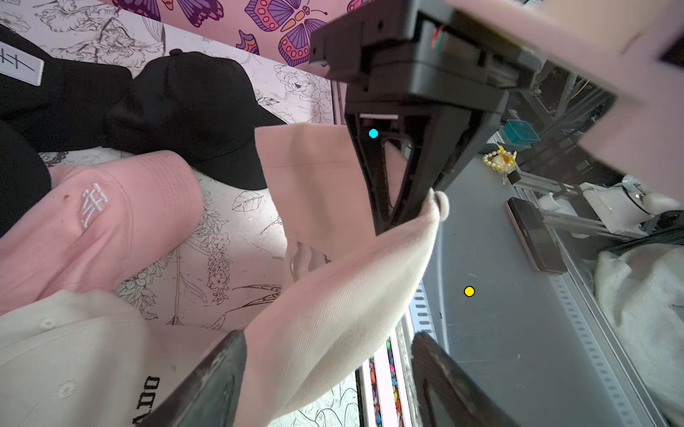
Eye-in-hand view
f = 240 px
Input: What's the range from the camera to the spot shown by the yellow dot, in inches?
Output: 16.7 inches
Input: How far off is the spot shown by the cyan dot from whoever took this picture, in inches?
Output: 5.3 inches
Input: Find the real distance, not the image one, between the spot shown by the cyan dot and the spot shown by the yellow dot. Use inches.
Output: 16.0 inches
